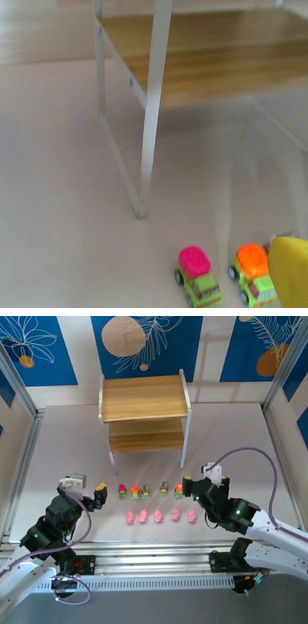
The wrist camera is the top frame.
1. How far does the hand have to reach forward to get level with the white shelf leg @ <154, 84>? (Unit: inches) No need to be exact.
about 6 inches
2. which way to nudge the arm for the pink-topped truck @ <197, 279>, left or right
right
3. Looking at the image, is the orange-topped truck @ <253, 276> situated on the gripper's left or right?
right
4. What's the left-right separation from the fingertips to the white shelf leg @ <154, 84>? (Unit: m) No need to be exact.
0.02 metres to the right
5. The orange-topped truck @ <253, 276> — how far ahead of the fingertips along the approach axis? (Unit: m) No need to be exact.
about 0.11 metres
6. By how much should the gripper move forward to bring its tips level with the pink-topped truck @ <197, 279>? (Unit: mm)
about 106 millimetres
